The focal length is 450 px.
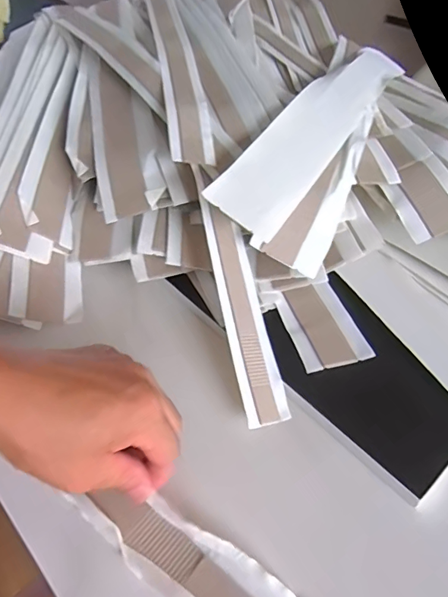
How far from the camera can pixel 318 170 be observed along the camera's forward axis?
0.41 meters

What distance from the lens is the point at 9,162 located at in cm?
45.6

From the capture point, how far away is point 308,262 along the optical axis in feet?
1.29

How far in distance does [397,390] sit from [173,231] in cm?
24.9

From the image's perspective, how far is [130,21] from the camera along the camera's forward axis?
618 millimetres

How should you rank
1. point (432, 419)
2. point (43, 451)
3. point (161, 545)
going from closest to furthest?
point (43, 451) → point (161, 545) → point (432, 419)

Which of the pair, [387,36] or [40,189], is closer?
[40,189]

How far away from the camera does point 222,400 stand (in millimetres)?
365

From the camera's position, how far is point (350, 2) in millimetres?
1795

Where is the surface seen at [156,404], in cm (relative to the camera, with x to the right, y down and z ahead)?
(-4.0, 6.4, 26.8)

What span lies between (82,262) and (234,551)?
29.5cm

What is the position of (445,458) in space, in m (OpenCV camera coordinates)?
(0.160, 0.116, 0.323)

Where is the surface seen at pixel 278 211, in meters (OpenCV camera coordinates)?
(0.048, -0.075, 0.387)

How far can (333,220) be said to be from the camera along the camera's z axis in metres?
0.40

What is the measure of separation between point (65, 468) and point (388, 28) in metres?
2.04

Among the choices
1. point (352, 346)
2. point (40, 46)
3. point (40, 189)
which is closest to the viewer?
point (352, 346)

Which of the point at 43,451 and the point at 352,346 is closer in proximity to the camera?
the point at 43,451

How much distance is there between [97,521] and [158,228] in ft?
0.85

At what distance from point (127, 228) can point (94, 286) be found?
0.07 m

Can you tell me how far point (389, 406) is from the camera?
0.36 m

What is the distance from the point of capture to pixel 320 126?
1.416 ft

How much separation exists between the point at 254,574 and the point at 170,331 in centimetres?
20.1

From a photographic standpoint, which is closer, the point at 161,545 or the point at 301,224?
the point at 161,545
